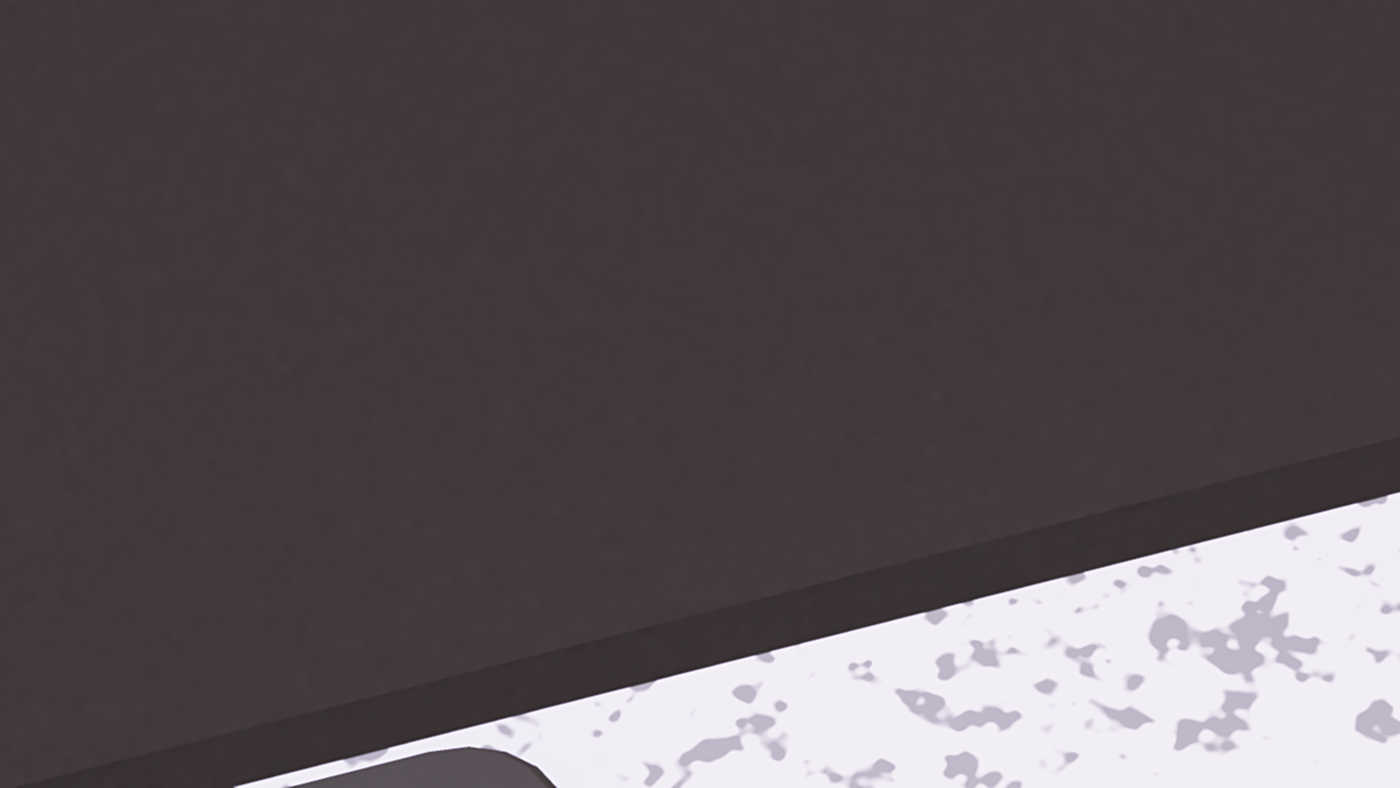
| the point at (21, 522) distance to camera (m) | 0.25 |
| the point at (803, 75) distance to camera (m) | 0.23 |
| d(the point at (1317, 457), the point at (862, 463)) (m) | 0.06 |
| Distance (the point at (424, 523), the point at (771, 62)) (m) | 0.07 |
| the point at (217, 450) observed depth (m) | 0.25 |
